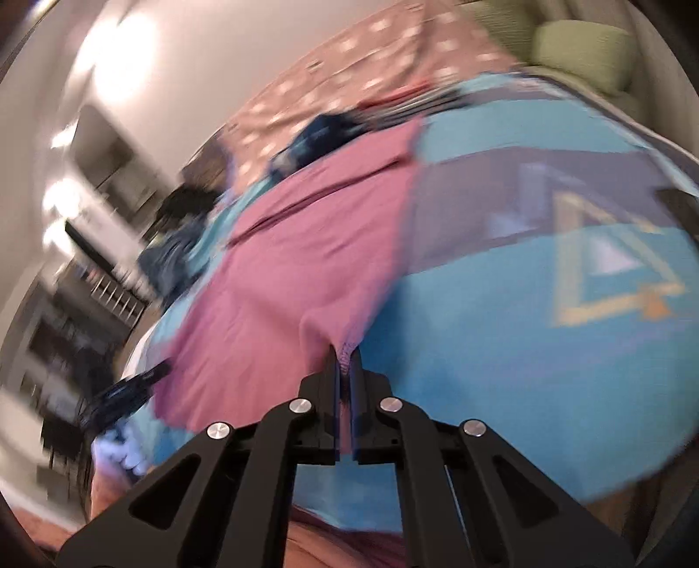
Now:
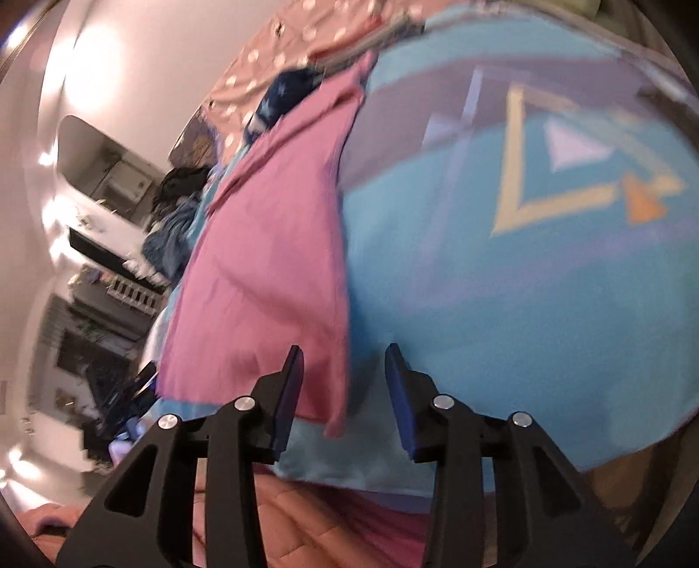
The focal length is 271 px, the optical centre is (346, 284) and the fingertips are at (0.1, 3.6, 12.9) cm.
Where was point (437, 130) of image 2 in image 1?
[504, 223]
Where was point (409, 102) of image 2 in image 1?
[472, 184]
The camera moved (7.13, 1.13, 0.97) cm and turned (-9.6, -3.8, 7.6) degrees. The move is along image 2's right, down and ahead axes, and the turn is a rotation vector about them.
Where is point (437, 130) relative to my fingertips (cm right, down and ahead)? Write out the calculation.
Match in image 1: (504, 223)
Lens distortion: too large to triangulate
Depth ≈ 17.2 cm
Right of the camera ≈ 6.9 cm
Down from the camera ≈ -11.7 cm
From the fingertips = (right, down, depth) - fingertips = (6.9, -11.7, 17.2) - (0.1, 3.6, 12.9) = (6.8, -15.3, 4.3) cm
If I closed now, would that point be between the fingertips? no
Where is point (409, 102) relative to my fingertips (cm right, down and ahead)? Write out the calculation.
Match in image 1: (472, 184)
Lens distortion: too large to triangulate
Depth ≈ 21.6 cm
Right of the camera ≈ 6.2 cm
Down from the camera ≈ -18.0 cm
From the fingertips = (right, down, depth) - fingertips = (6.2, -18.0, 21.6) - (0.1, 3.6, 12.9) = (6.1, -21.6, 8.7) cm
If I closed now, would that point be between the fingertips? no
